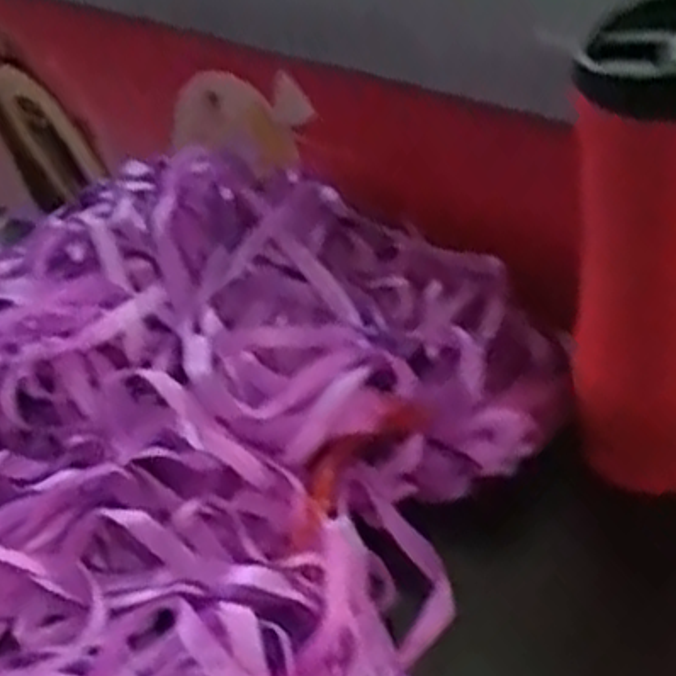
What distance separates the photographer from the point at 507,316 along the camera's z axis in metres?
0.520

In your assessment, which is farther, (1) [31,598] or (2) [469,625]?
(2) [469,625]

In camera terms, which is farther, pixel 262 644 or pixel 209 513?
pixel 209 513

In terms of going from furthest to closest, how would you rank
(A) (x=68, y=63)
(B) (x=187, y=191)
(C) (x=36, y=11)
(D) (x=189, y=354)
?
(A) (x=68, y=63)
(C) (x=36, y=11)
(B) (x=187, y=191)
(D) (x=189, y=354)

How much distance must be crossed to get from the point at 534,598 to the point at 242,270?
8.25 inches

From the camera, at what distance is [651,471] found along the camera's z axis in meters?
0.465

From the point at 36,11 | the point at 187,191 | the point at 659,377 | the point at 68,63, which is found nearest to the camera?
the point at 659,377

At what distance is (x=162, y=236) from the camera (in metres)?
0.573

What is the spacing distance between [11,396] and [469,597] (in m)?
0.235

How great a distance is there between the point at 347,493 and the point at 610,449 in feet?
0.369

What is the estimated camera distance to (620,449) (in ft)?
1.521

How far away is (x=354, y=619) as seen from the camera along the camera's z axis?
402 mm

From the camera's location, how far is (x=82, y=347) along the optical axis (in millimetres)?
516

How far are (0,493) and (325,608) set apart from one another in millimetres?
179

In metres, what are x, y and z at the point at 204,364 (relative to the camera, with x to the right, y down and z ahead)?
(-0.059, 0.012, 0.494)

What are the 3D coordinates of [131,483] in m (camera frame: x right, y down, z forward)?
(-0.087, 0.061, 0.470)

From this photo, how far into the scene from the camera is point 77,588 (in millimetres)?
447

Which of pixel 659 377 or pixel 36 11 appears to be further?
pixel 36 11

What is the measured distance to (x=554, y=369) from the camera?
0.502 metres

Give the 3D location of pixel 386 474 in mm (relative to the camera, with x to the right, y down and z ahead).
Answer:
(20, 58, 469)

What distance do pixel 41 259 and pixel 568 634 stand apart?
0.334m

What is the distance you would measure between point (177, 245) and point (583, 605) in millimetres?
266

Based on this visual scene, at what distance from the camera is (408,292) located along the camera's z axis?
53.7cm
